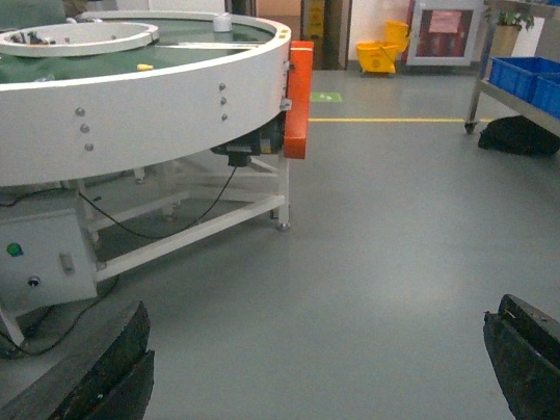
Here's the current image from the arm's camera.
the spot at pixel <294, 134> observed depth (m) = 1.54
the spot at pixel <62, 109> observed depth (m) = 0.97
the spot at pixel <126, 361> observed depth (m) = 0.09
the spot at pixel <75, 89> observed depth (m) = 0.97
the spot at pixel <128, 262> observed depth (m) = 1.47
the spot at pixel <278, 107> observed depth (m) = 1.49
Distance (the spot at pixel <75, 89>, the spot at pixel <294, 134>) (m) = 0.78
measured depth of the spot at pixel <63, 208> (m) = 1.17
